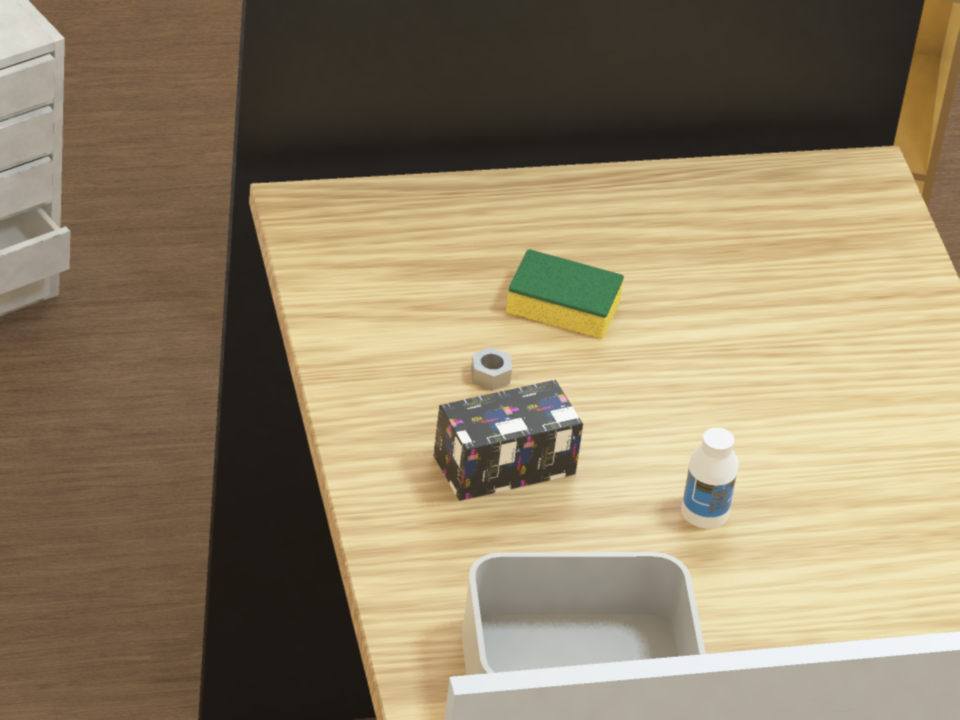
Under 230 cm from the camera, the sponge located at [564, 293]? Yes or no?
=> No
Tell me how far into the scene the bottle located at [710, 480] sits, measured from the camera. Measure in centimetres. Just the number.
=> 356
Is pixel [60, 359] nearer the camera than the box located at [507, 439] is? Yes or no?
=> No
Compute the depth of the nut located at [488, 363] in camera coordinates. Measure in centimetres. Just the number.
=> 374
How far is pixel [621, 582] from me, looking through this camera in centimetres? Just the number.
=> 347
Is pixel [339, 469] less than 900 cm from the camera? Yes or no?
=> Yes
